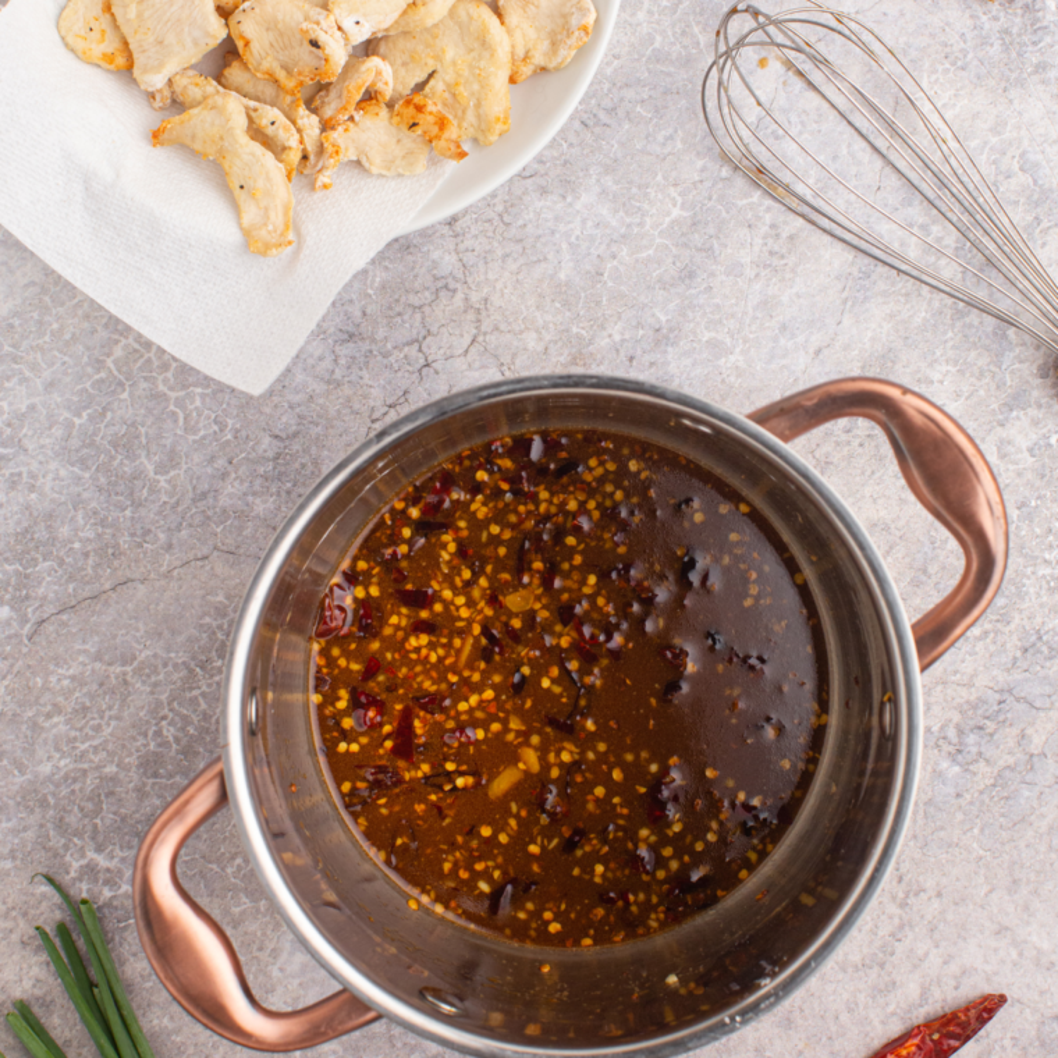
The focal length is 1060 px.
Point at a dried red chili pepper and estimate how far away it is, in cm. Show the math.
Location: (944, 1032)
Edges: (872, 1057), (1005, 1001)
Span in the image = √((1005 − 872)² + (1057 − 1001)²) = 144 px
Real span ≈ 4.7 cm
Depth = focal length × real span / span in the image = 1060 × 4.7 / 144 = 34.6 cm
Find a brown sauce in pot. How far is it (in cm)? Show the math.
Location: (571, 687)
Edges: (404, 494), (738, 883)
Span in the image = √((738 − 404)² + (883 − 494)²) = 513 px
Real span ≈ 15.0 cm
Depth = focal length × real span / span in the image = 1060 × 15.0 / 513 = 31.0 cm
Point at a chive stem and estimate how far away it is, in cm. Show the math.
Location: (80, 972)
Edges: (59, 923), (112, 1041)
Span in the image = √((112 − 59)² + (1041 − 923)²) = 129 px
Real span ≈ 4.0 cm
Depth = focal length × real span / span in the image = 1060 × 4.0 / 129 = 32.9 cm
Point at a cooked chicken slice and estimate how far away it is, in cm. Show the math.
Location: (238, 169)
Edges: (195, 107), (290, 244)
Span in the image = √((290 − 195)² + (244 − 107)²) = 167 px
Real span ≈ 4.5 cm
Depth = focal length × real span / span in the image = 1060 × 4.5 / 167 = 28.6 cm
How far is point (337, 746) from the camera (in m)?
0.315
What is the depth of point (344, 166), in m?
0.295
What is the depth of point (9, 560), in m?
0.331
